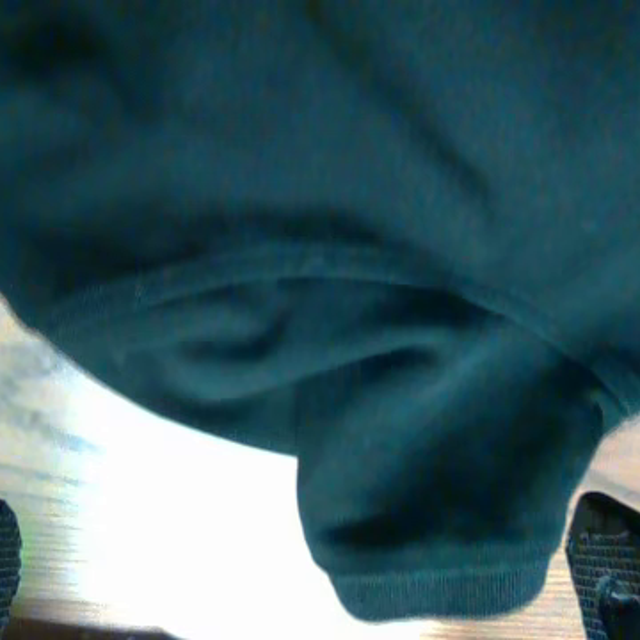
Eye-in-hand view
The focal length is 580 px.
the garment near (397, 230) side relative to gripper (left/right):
Right
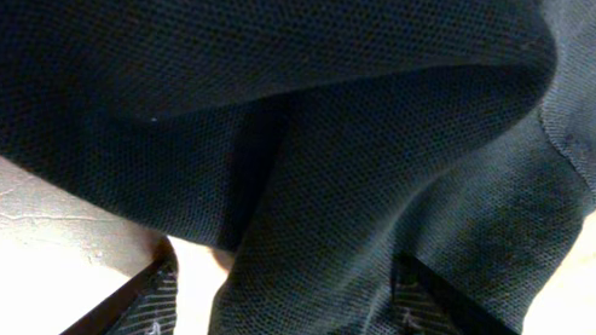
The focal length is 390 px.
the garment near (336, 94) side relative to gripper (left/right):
Right
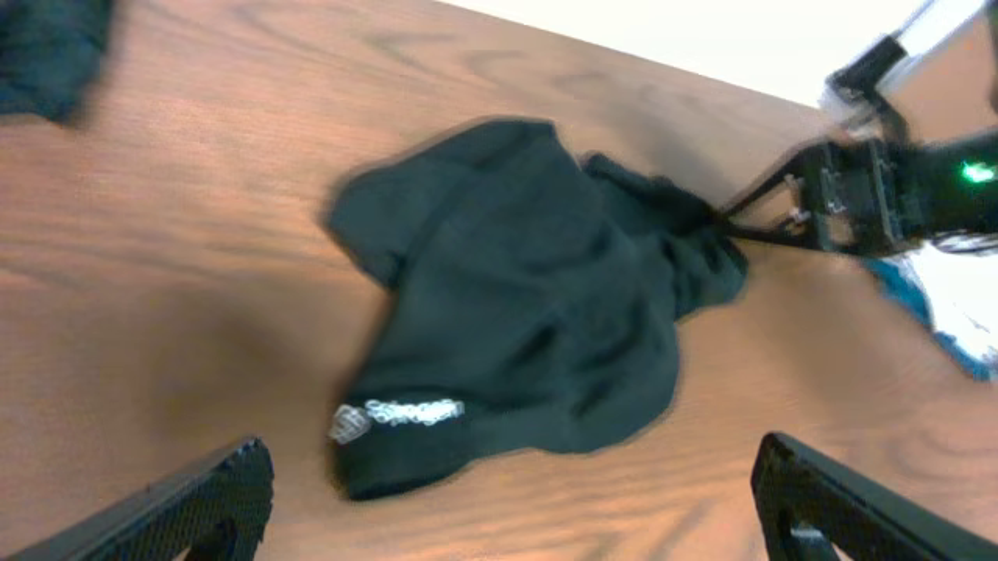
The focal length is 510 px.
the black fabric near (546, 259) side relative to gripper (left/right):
Right
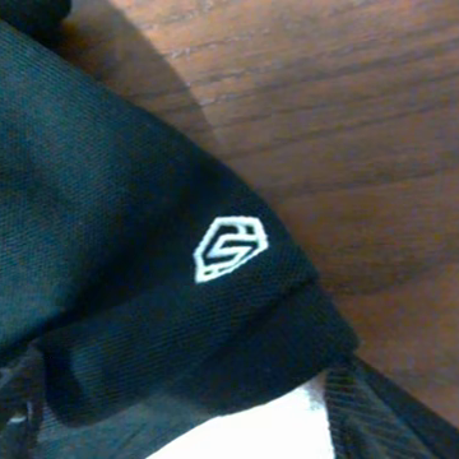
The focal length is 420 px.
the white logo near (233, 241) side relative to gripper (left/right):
Right
